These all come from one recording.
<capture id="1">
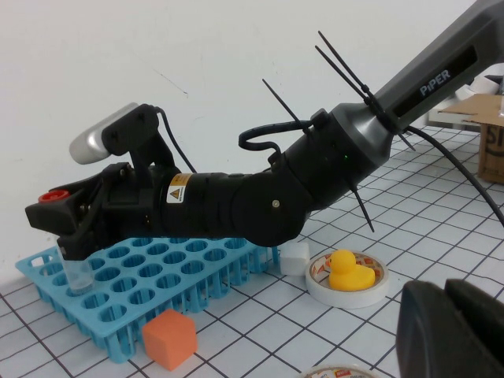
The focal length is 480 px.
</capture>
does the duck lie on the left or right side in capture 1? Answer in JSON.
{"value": "right"}
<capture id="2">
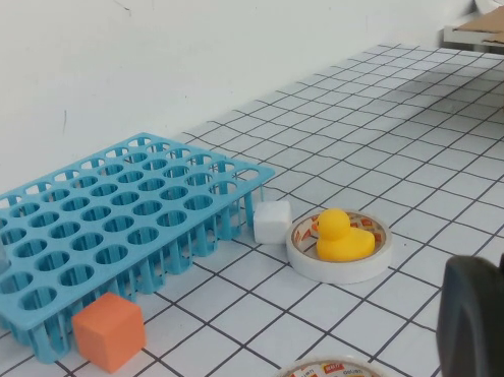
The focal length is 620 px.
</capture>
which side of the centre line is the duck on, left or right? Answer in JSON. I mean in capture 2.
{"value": "right"}
